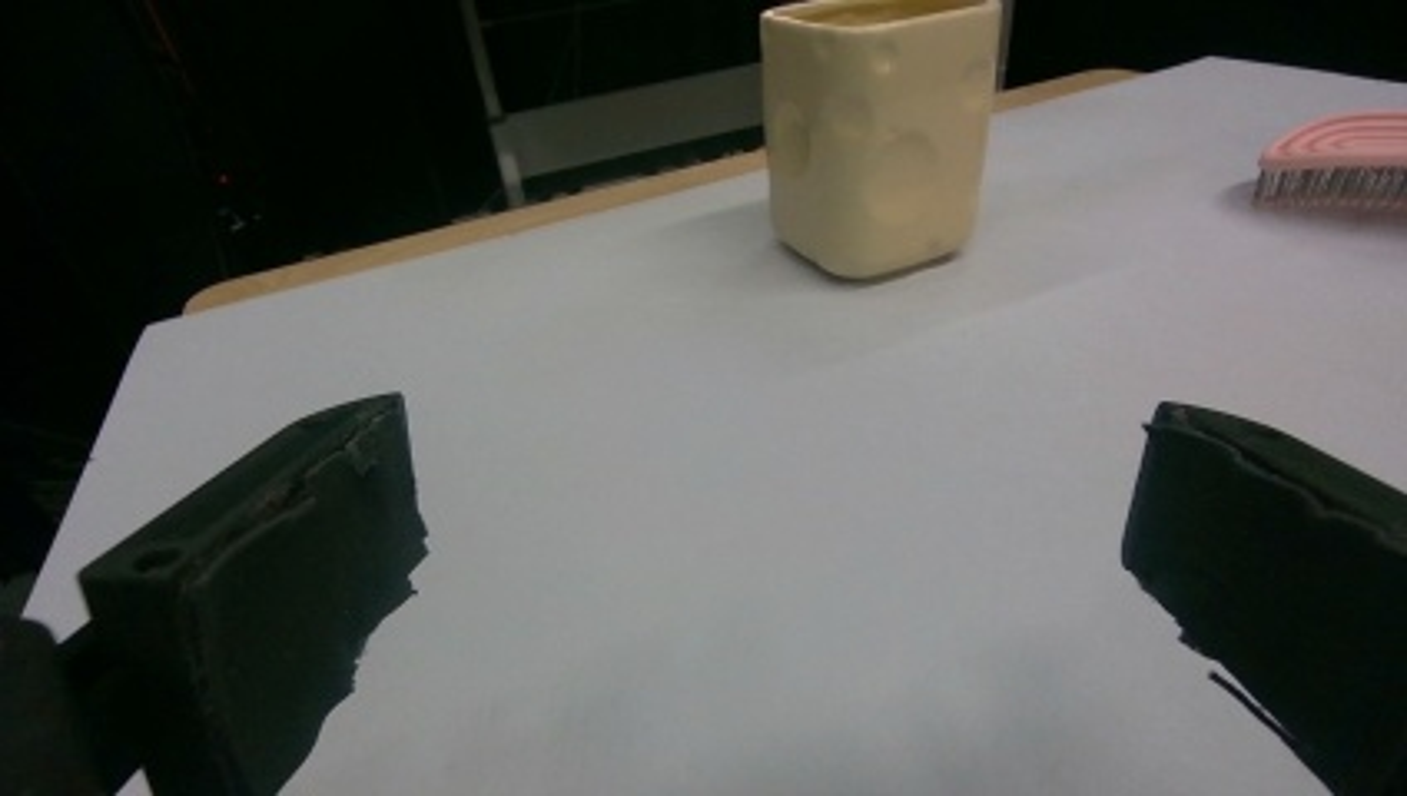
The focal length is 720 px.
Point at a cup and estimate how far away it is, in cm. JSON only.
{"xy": [881, 134], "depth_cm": 29.3}
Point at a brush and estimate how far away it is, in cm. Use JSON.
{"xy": [1338, 160], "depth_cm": 34.2}
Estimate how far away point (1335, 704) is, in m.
0.066
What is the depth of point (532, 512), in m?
0.237
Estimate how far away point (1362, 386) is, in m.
0.248
